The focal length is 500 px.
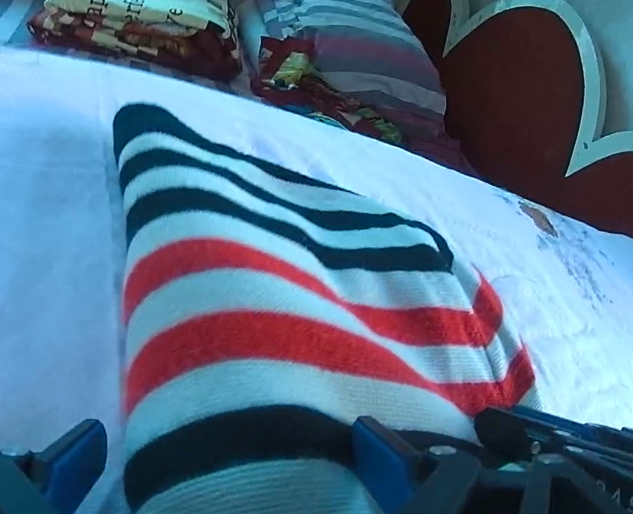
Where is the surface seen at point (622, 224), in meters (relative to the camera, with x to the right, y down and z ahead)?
(0.744, -0.097, 1.043)

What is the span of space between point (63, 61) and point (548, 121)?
1269 millimetres

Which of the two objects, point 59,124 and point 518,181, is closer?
point 59,124

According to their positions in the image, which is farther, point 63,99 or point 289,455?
point 63,99

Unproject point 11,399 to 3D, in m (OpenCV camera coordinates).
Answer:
(-0.103, 0.048, 0.143)

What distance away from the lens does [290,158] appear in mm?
377

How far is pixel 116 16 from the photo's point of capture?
968 millimetres

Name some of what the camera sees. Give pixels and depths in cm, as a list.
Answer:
- heart-shaped headboard (524,102): 133.4 cm
- small striped knit garment (275,289): 17.4 cm

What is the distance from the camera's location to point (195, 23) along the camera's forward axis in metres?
1.038

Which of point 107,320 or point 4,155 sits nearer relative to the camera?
point 107,320

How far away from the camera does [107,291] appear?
19.9 cm

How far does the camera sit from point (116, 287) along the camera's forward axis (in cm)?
20.4

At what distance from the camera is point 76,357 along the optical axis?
169mm

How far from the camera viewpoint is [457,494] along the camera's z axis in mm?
83

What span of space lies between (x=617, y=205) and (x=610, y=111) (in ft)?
0.952

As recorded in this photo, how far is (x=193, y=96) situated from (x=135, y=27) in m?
0.778

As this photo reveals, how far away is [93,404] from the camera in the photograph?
0.521 feet
